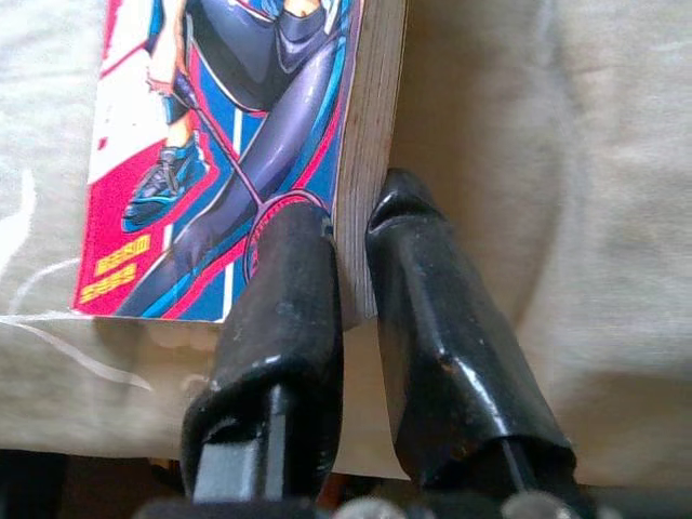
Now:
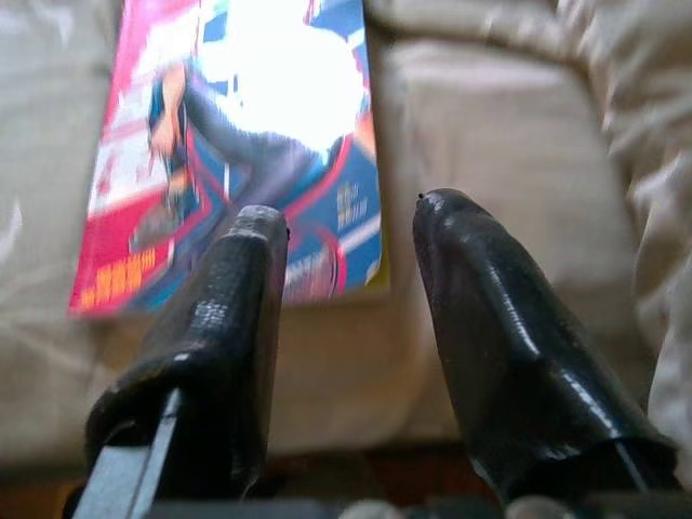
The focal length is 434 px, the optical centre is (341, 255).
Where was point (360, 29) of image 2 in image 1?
out of view
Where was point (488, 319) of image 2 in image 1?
on the gripper
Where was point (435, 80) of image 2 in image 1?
out of view
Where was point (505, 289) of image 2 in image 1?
on the gripper
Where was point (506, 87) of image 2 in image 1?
out of view
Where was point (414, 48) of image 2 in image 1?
out of view
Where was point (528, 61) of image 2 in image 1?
out of view
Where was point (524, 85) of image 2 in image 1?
out of view
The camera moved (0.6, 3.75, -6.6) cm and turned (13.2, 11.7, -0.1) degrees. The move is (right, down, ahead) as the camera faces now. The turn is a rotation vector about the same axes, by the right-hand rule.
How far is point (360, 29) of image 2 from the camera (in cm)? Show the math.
Same point in image 1: out of view, so can't triangulate
Estimated depth: about 23.6 cm
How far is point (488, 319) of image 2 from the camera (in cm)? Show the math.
Same point in image 1: it moves with the camera, so can't triangulate
Estimated depth: about 6.2 cm
